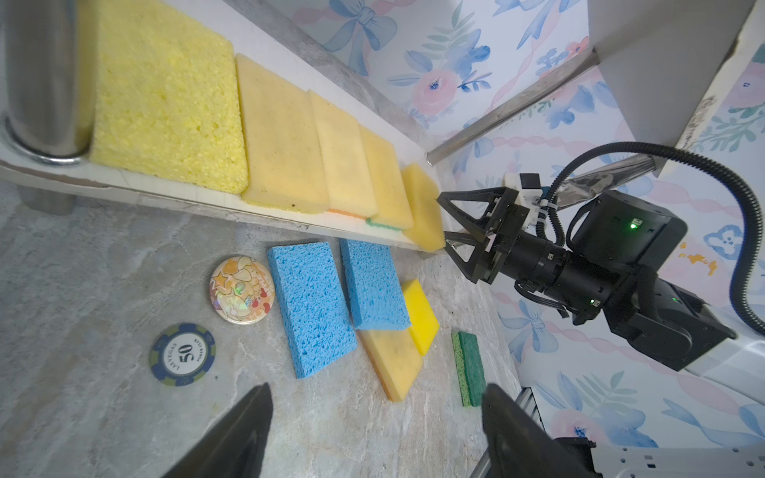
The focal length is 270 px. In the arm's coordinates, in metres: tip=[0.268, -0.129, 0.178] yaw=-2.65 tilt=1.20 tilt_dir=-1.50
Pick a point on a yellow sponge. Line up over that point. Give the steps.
Yellow sponge: at (168, 122)
Where the gripper would land: (203, 413)
Offset right in the image ≈ -0.089 m
Offset up in the image ≈ 0.139 m
Image right, in the arm's axes = (cos(yaw), sin(yaw)) = (cos(-2.65), sin(-2.65)) = (-0.882, -0.472)
Image up, in the arm's axes = (-sin(yaw), cos(yaw)) = (0.472, -0.882)
Move = offset right × image right + offset up × image up = -0.089 × (-0.882, -0.472) + 0.139 × (0.472, -0.882) = (0.144, -0.081) m
New position = tip + move = (0.268, -0.129) + (0.144, -0.081) = (0.412, -0.210) m
Distance to move = √(0.144² + (-0.081)²) = 0.165 m
Lined up to begin with (within 0.02 m)? 0.165 ≥ 0.02, so no
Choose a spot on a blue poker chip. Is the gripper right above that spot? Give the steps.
Blue poker chip: at (181, 355)
Where the gripper would land: (203, 413)
Offset right in the image ≈ -0.025 m
Offset up in the image ≈ 0.033 m
Image right, in the arm's axes = (cos(yaw), sin(yaw)) = (cos(-2.65), sin(-2.65)) = (-0.882, -0.472)
Image up, in the arm's axes = (-sin(yaw), cos(yaw)) = (0.472, -0.882)
Move = offset right × image right + offset up × image up = -0.025 × (-0.882, -0.472) + 0.033 × (0.472, -0.882) = (0.038, -0.017) m
New position = tip + move = (0.268, -0.129) + (0.038, -0.017) = (0.306, -0.146) m
Distance to move = √(0.038² + (-0.017)²) = 0.042 m
Lined up (within 0.02 m)? 0.042 ≥ 0.02, so no
